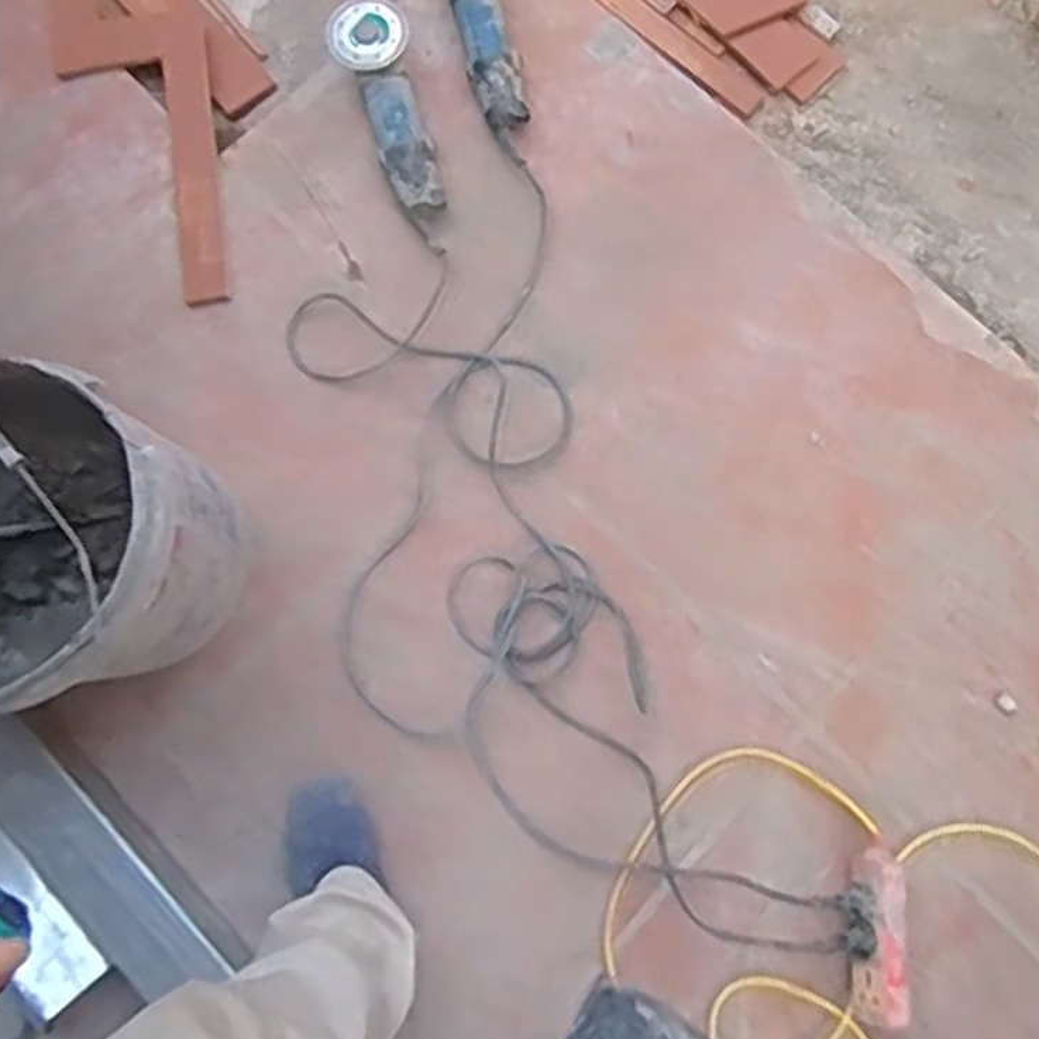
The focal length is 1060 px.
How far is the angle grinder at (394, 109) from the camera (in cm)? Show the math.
Edge pixels: (337, 10), (441, 251)
Actual span ≈ 32.8 cm
Span in the image = √((441 − 337)² + (251 − 10)²) = 262 px
Distance = focal length × actual span ÷ span in the image = 1060 × 32.8 ÷ 262 = 132.7 cm
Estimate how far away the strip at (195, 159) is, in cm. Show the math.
Edge pixels: (180, 12), (209, 305)
Actual span ≈ 37.0 cm
Span in the image = √((209 − 180)² + (305 − 12)²) = 294 px
Distance = focal length × actual span ÷ span in the image = 1060 × 37.0 ÷ 294 = 133.4 cm
